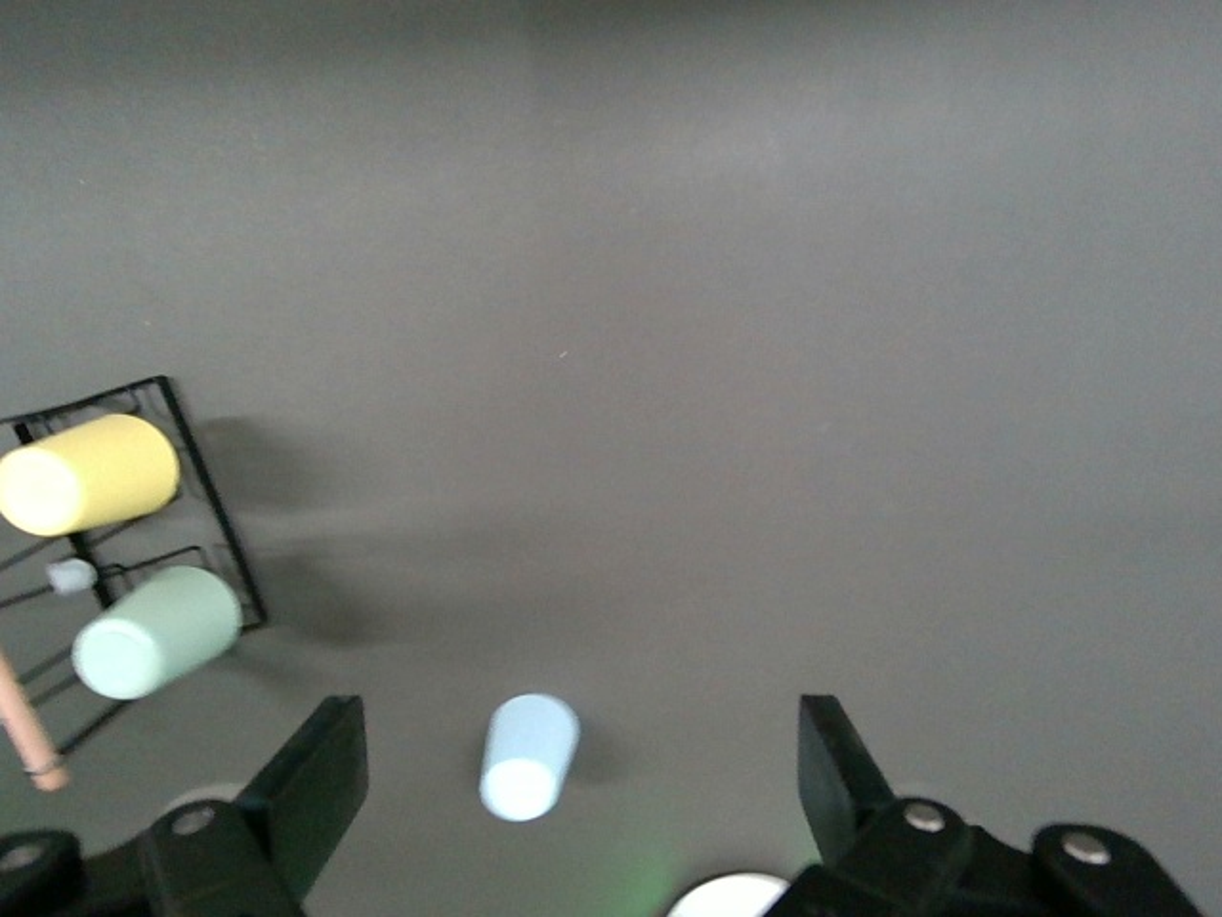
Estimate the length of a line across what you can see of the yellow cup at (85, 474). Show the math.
Real size ≈ 7.0 cm
Edge pixels: (73, 429), (100, 524)
Size in pixels = √((100 − 73)² + (524 − 429)²) = 99 px
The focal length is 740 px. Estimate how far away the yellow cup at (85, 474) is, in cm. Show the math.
Distance = focal length × real size ÷ size in pixels = 740 × 7.0 ÷ 99 = 52.3 cm
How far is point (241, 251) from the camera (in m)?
0.570
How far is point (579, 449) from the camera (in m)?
0.601
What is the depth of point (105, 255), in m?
0.573
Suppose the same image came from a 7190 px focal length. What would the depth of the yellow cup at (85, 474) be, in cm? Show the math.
Distance = focal length × real size ÷ size in pixels = 7190 × 7.0 ÷ 99 = 508.4 cm
